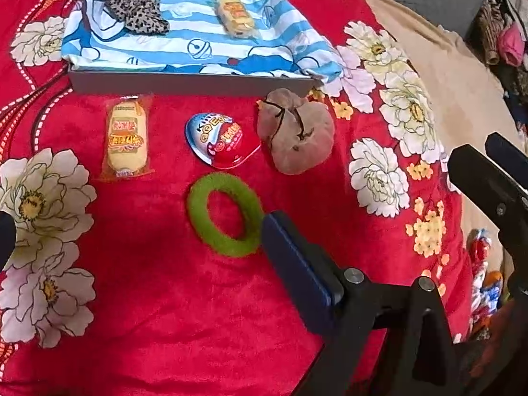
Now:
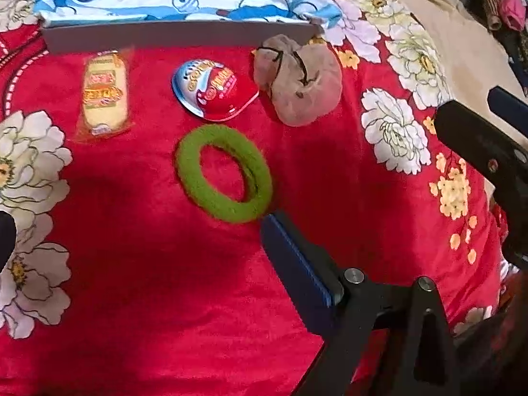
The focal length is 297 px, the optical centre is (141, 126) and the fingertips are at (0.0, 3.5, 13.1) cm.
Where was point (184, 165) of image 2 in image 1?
[193, 207]
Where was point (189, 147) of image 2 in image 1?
[199, 191]
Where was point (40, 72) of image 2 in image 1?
[65, 111]
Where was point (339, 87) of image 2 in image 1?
[331, 142]
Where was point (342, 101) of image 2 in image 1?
[332, 152]
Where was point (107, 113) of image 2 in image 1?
[129, 158]
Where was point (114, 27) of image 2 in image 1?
[136, 75]
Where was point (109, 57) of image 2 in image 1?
[132, 104]
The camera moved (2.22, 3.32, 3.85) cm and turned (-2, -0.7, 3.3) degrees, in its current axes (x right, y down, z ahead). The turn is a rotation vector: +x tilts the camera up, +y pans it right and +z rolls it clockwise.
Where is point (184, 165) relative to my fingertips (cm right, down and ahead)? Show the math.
Same point in image 1: (193, 207)
Lens distortion: too large to triangulate
Depth by eye ≈ 22.9 cm
Right of the camera = (x - centre x) · depth / focal length = (184 - 141) · 22.9 / 297 = 3.3 cm
Down from the camera = (y - centre y) · depth / focal length = (165 - 126) · 22.9 / 297 = 3.0 cm
From the fingertips = (right, down, depth) - fingertips = (3.3, 3.0, 22.9) - (0.0, 3.5, 13.1) = (3.3, -0.5, 9.8) cm
Between the fingers? no
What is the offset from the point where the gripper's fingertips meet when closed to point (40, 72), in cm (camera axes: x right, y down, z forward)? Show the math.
Same point in image 1: (65, 111)
Lens distortion: too large to triangulate
Depth by eye ≈ 29.5 cm
Right of the camera ≈ -10.7 cm
Down from the camera ≈ -5.6 cm
From the fingertips = (right, down, depth) - fingertips = (-10.7, -5.6, 29.5) - (0.0, 3.5, 13.1) = (-10.7, -9.1, 16.4) cm
Between the fingers? no
